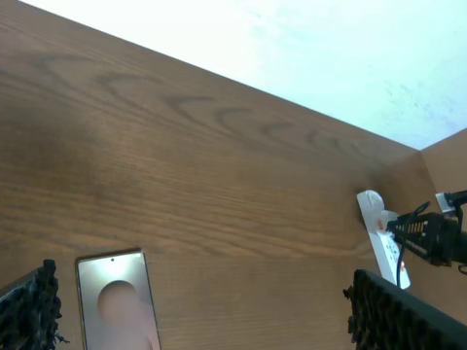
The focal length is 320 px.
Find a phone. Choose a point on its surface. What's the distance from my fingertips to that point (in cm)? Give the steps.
Where the fingertips would meet: at (209, 287), depth ≈ 9.5 cm
Phone: at (118, 317), depth ≈ 34.1 cm
Ahead = object depth − fingertip depth = 34.1 − 9.5 = 24.6 cm
Right of the fingertips ≈ -10.1 cm
Down from the fingertips ≈ 12.0 cm
Total distance = √(ahead² + right² + down²) = √(24.6² + (-10.1)² + 12.0²) = 29.2 cm
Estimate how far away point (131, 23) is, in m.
0.507
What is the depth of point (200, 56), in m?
0.584
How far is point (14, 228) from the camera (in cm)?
32.9
